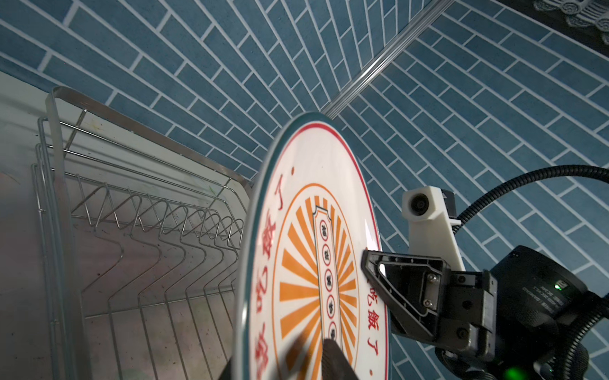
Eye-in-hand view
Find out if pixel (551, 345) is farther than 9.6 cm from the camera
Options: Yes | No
Yes

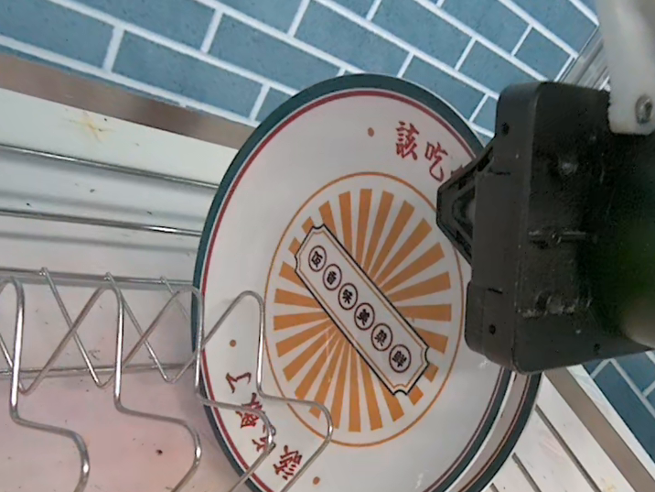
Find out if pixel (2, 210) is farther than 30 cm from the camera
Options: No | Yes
Yes

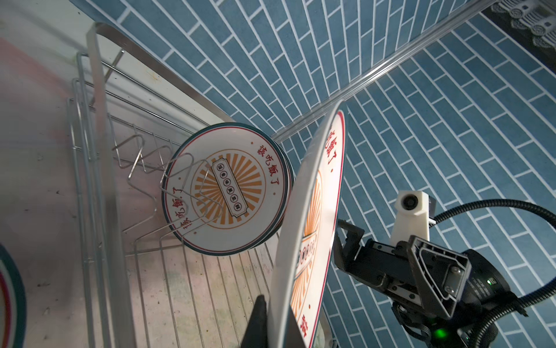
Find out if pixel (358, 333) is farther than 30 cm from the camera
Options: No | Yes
Yes

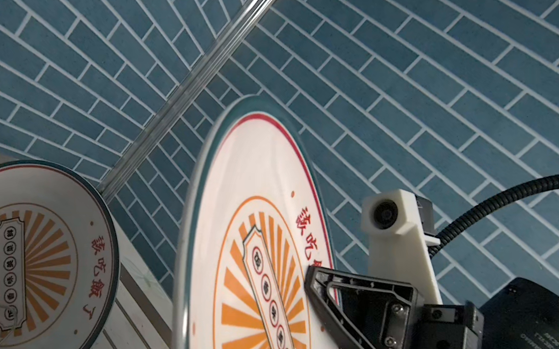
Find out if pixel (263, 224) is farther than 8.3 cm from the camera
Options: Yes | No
Yes

